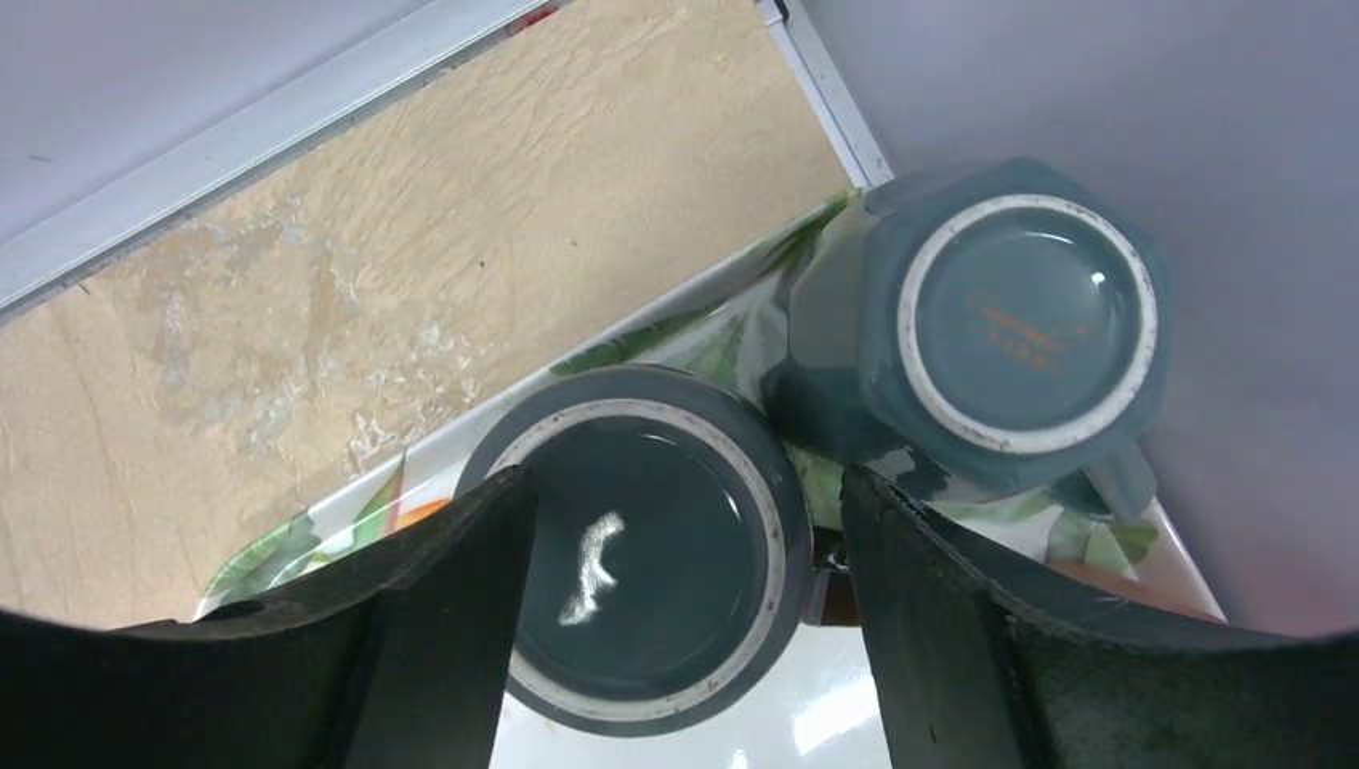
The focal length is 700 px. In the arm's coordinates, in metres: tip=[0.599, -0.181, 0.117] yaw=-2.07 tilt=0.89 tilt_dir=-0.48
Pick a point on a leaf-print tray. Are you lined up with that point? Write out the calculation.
Leaf-print tray: at (705, 332)
Where the gripper would land if lowered straight down: (683, 516)
Offset right in the picture ≈ 0.004 m
Offset up in the picture ≈ 0.053 m
Picture right, in the arm's axes = (cos(yaw), sin(yaw)) = (cos(-2.07), sin(-2.07)) = (-0.479, -0.878)
Picture up, in the arm's axes = (-sin(yaw), cos(yaw)) = (0.878, -0.479)
Move = offset right × picture right + offset up × picture up = 0.004 × (-0.479, -0.878) + 0.053 × (0.878, -0.479) = (0.045, -0.029) m
Goal = tip + move = (0.599, -0.181) + (0.045, -0.029) = (0.644, -0.210) m
Length of the move = √(0.045² + (-0.029)²) = 0.054 m
Lined up (within 0.02 m)? 0.054 ≥ 0.02, so no
